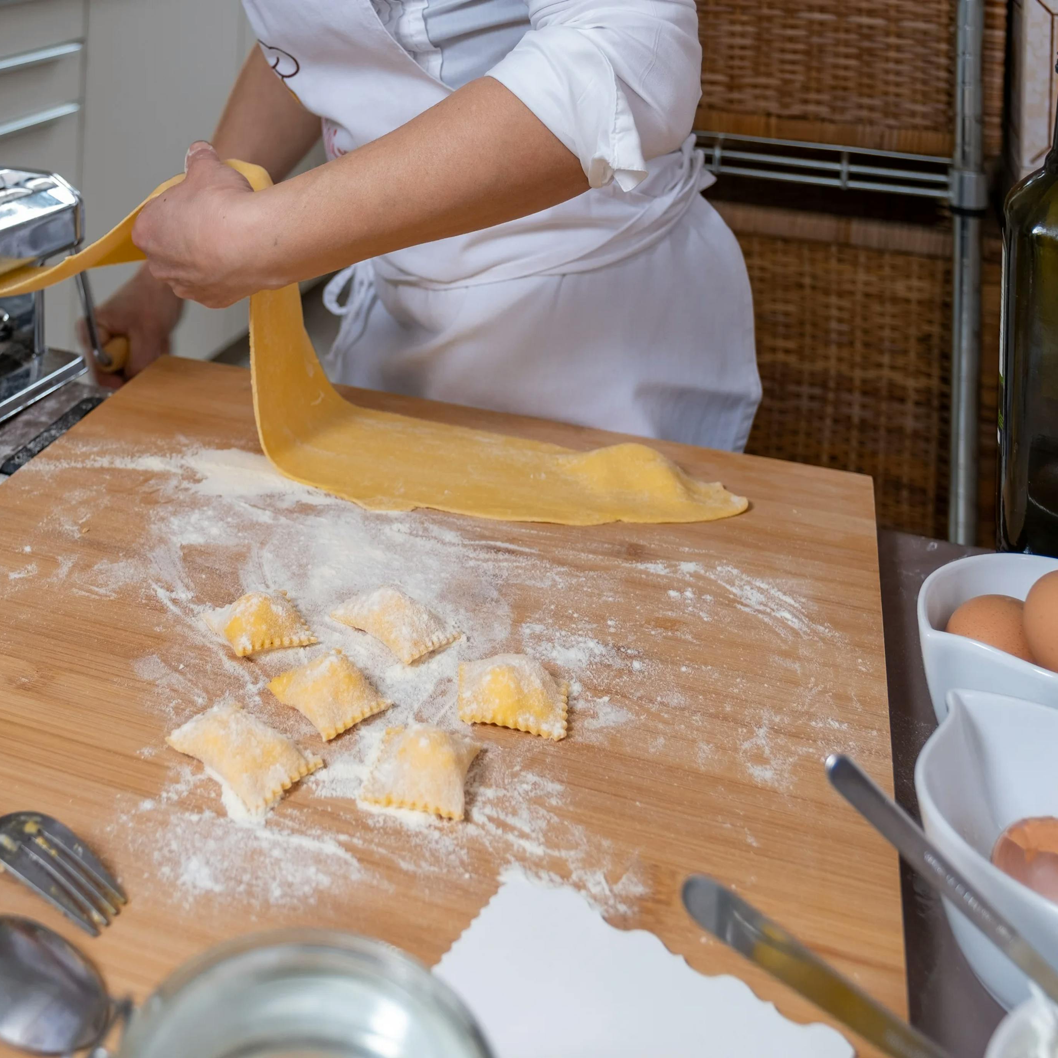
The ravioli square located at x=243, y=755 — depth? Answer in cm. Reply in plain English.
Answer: The distance from the camera to the ravioli square located at x=243, y=755 is 81.2 cm.
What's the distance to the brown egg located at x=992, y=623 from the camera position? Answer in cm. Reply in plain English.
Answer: The brown egg located at x=992, y=623 lies at roughly 85.2 cm from the camera.
